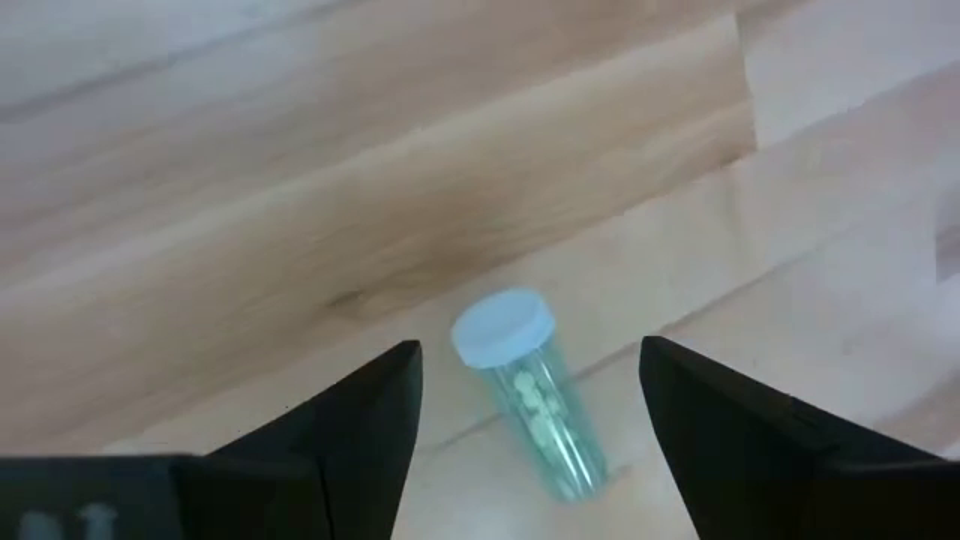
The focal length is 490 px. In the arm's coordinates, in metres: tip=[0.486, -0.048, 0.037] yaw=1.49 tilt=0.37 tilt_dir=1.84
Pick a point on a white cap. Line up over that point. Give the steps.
White cap: at (504, 327)
Spot straight below the gripper: (473, 312)
Offset right in the image ~ 0.008 m
Offset up in the image ~ -0.005 m
Image right, in the arm's axes = (cos(yaw), sin(yaw)) = (cos(1.49), sin(1.49)) = (0.081, 0.997)
Image up, in the arm's axes = (-sin(yaw), cos(yaw)) = (-0.997, 0.081)
Move = offset right * image right + offset up * image up = 0.008 * (0.081, 0.997) + (-0.005) * (-0.997, 0.081) = (0.006, 0.008) m
Target = tip + move = (0.486, -0.048) + (0.006, 0.008) = (0.492, -0.040) m
Distance to move = sqrt(0.006**2 + 0.008**2) = 0.010 m
Already lined up (within 0.02 m)? 0.010 < 0.02, so yes
